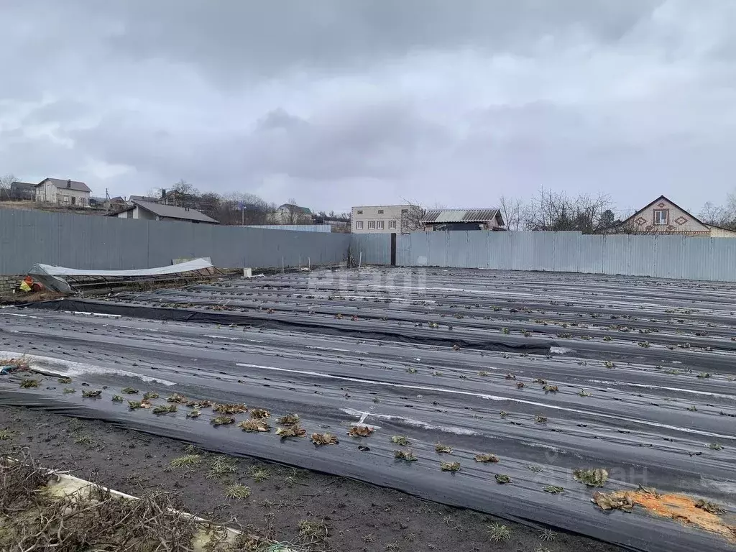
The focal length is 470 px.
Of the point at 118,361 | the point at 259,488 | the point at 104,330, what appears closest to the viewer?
the point at 259,488

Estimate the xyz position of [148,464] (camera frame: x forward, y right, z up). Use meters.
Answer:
(3.28, -1.52, -1.30)

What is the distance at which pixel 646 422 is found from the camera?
4133 mm

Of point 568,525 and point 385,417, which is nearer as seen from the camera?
point 568,525

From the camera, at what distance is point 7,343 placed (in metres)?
6.97

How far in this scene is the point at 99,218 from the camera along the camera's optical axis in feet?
49.4

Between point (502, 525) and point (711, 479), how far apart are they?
5.29 ft

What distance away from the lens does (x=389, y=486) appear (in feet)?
9.80

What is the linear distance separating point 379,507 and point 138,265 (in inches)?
642

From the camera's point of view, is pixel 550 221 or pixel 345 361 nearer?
pixel 345 361

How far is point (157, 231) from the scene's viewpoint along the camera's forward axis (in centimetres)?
1756

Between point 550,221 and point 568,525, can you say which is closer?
point 568,525

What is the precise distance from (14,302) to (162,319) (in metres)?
5.03

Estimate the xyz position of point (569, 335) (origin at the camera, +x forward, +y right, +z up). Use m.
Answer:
(8.05, 3.42, -1.01)

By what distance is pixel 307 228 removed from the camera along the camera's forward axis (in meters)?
45.1

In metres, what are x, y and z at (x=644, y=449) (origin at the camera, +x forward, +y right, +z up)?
(3.55, 2.07, -1.30)

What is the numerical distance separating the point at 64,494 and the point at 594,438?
368cm

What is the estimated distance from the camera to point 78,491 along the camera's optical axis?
106 inches

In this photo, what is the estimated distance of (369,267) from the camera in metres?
27.9

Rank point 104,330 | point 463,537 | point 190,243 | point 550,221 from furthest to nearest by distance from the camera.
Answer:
point 550,221
point 190,243
point 104,330
point 463,537

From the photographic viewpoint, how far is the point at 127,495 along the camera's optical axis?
2.76 meters

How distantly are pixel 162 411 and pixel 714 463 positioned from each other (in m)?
4.32

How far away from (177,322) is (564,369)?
7.07 metres
